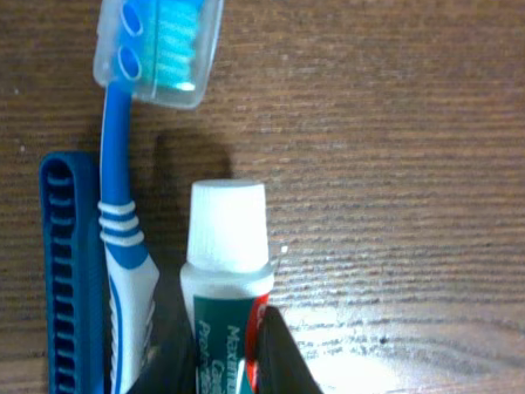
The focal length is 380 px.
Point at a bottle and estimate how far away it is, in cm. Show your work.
Pixel: (226, 271)
Edge pixels: (183, 291), (268, 291)
Size in pixels = 268 − 183 = 85 px
Real size ≈ 1.7 cm
Depth = focal length × real size ÷ size in pixels = 380 × 1.7 ÷ 85 = 7.6 cm
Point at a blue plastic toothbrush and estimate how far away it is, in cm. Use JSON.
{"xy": [158, 28], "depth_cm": 7.5}
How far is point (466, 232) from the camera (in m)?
0.11
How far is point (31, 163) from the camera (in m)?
0.09
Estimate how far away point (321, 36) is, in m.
0.10
